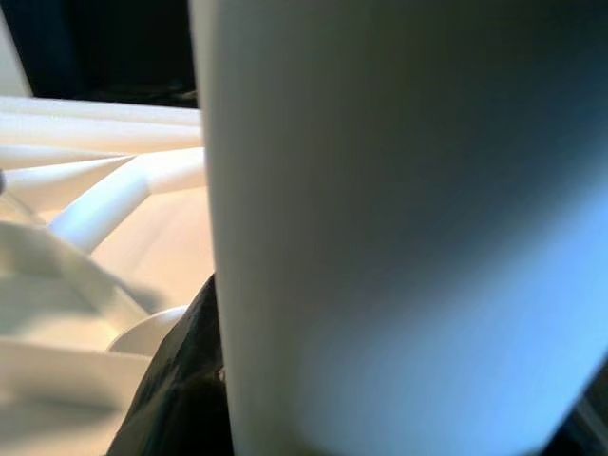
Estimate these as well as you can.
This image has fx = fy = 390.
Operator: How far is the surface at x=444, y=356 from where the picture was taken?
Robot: 61 mm.
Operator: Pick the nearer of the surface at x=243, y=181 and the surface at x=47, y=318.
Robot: The surface at x=243, y=181.
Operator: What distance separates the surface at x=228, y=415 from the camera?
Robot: 66 mm.
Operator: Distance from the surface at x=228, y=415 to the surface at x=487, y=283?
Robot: 48 mm.
